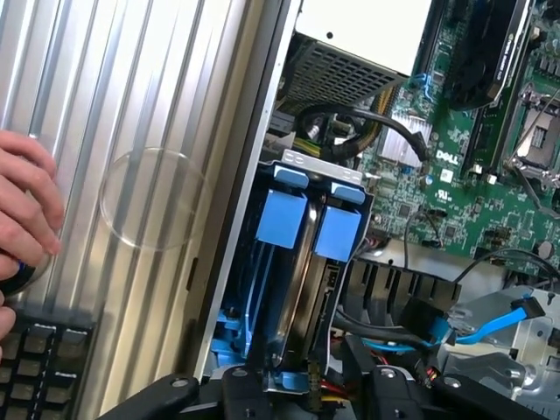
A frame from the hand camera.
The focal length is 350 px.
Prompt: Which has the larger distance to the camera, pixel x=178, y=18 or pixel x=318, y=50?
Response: pixel x=178, y=18

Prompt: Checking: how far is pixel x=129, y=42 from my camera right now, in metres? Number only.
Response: 0.299

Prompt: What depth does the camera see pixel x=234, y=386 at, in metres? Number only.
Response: 0.089

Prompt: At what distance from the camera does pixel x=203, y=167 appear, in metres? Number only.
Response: 0.324

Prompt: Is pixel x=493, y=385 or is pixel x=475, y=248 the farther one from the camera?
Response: pixel x=475, y=248

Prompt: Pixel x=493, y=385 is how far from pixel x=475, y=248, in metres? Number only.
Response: 0.174

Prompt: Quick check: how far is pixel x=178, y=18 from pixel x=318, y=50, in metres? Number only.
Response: 0.200

